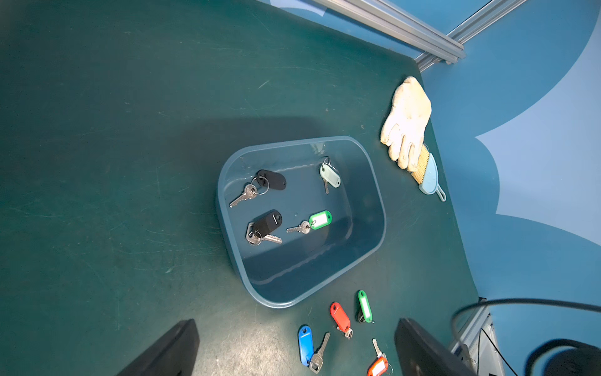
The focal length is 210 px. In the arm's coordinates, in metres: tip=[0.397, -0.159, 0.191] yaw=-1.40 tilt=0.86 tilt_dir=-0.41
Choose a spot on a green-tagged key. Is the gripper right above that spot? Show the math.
Green-tagged key: at (364, 315)
Where the gripper would land: (213, 274)
Gap right in the image ~ 0.246 m
Gap up in the image ~ -0.076 m
Image right, in the arm's axes = (cos(yaw), sin(yaw)) = (cos(-1.40), sin(-1.40)) = (0.170, -0.985)
Image up, in the arm's axes = (-sin(yaw), cos(yaw)) = (0.985, 0.170)
Move = gap right * image right + gap up * image up = 0.246 * (0.170, -0.985) + (-0.076) * (0.985, 0.170) = (-0.033, -0.255) m
New position = tip + move = (0.397, -0.159) + (-0.033, -0.255) = (0.364, -0.414) m
Distance to move = sqrt((-0.033)**2 + (-0.255)**2) = 0.257 m
Lined up (within 0.02 m)? 0.257 >= 0.02, so no
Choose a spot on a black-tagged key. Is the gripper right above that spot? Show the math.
Black-tagged key: at (276, 179)
Where the gripper would land: (213, 274)
Gap right in the image ~ 0.075 m
Gap up in the image ~ 0.118 m
Image right, in the arm's axes = (cos(yaw), sin(yaw)) = (cos(-1.40), sin(-1.40)) = (0.170, -0.985)
Image up, in the arm's axes = (-sin(yaw), cos(yaw)) = (0.985, 0.170)
Move = gap right * image right + gap up * image up = 0.075 * (0.170, -0.985) + 0.118 * (0.985, 0.170) = (0.129, -0.054) m
New position = tip + move = (0.397, -0.159) + (0.129, -0.054) = (0.526, -0.213) m
Distance to move = sqrt(0.129**2 + (-0.054)**2) = 0.140 m
Lined up (within 0.02 m)? 0.140 >= 0.02, so no
